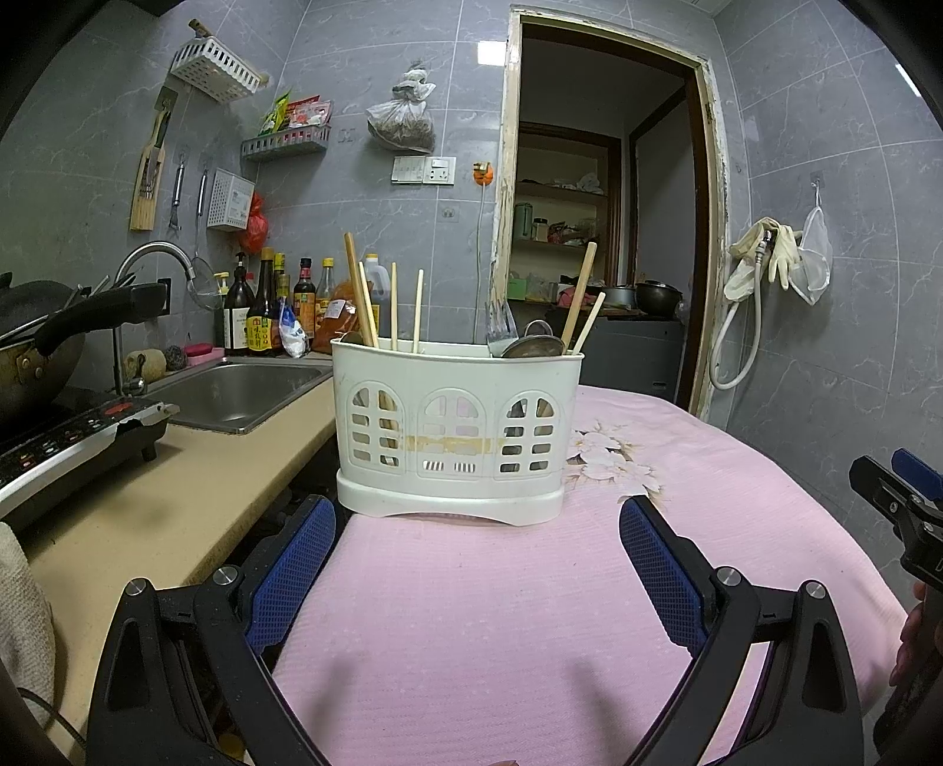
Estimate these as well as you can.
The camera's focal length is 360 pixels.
(1) Where in the image do you see a beige counter, and how far from the camera (in centimetres)?
Solution: x=177, y=495, 22.0 centimeters
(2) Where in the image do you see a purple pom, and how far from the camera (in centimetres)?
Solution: I'd need a view that shows the purple pom, and this one doesn't.
(3) At which pixel can you see the sink, and how far away, in centimetres?
Solution: x=236, y=392, 70.5 centimeters
